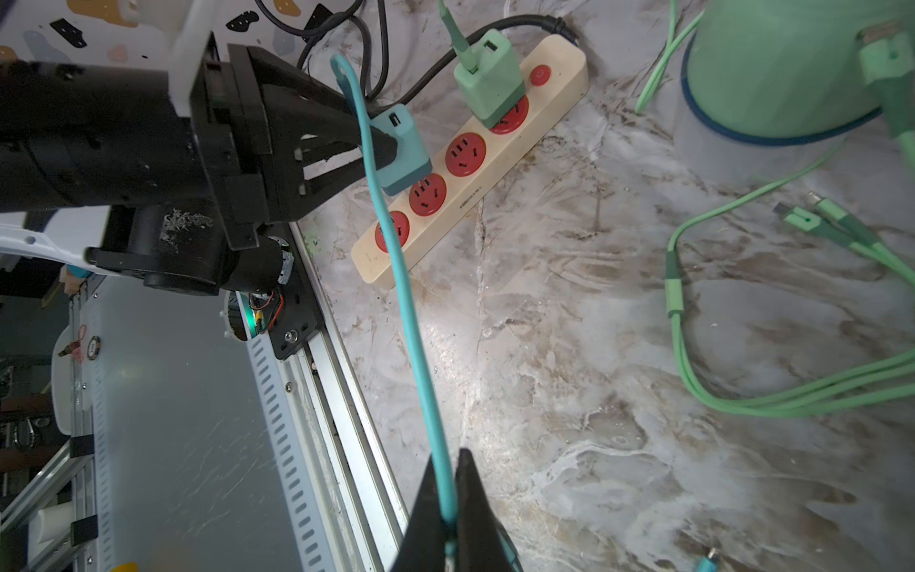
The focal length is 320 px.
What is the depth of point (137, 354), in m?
0.499
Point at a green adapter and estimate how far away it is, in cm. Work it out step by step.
Pixel: (487, 74)
Edge pixels: (455, 68), (511, 44)
Span in pixels = √((511 - 455)² + (68 - 44)²) = 61 px
Real span ≈ 4.0 cm
Distance from the camera = focal length · real span / span in pixels = 320 · 4.0 / 61 = 21.0 cm
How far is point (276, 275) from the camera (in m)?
0.360
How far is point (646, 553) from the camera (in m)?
0.198
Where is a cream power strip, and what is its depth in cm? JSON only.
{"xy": [474, 161], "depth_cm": 26.2}
